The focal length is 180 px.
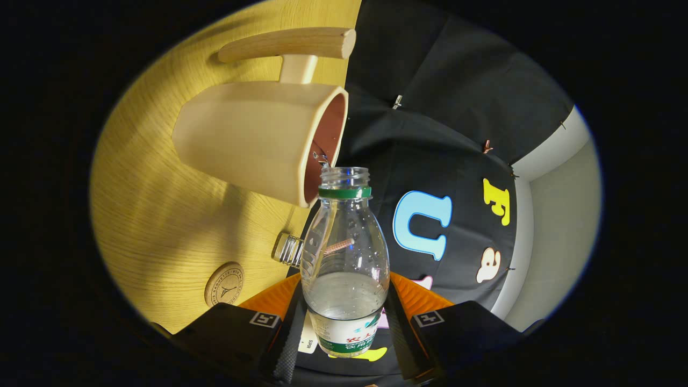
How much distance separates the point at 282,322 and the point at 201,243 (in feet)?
0.474

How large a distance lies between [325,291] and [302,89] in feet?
0.403

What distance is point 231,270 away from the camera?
195mm

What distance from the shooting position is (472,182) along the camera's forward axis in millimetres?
839

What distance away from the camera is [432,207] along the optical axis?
0.757 meters

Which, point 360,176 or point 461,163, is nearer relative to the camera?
point 360,176

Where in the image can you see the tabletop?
(156, 226)

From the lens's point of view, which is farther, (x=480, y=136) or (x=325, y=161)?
(x=480, y=136)

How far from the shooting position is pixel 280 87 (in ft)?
0.198

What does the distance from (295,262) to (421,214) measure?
594 mm

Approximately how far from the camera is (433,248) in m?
0.690

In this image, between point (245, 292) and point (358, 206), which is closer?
point (358, 206)

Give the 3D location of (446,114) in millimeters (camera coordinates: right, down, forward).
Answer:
(568, -564, 775)

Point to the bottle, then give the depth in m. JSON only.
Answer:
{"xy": [345, 258], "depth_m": 0.094}

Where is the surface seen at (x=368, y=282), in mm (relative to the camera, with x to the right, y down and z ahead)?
(13, 56, 94)

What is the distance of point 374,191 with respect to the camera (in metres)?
0.758

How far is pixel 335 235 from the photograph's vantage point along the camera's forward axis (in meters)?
0.096

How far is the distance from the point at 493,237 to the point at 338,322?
107.5 centimetres

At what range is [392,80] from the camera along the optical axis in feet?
2.134

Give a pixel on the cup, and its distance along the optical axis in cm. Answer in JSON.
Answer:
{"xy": [252, 140], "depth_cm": 6.0}
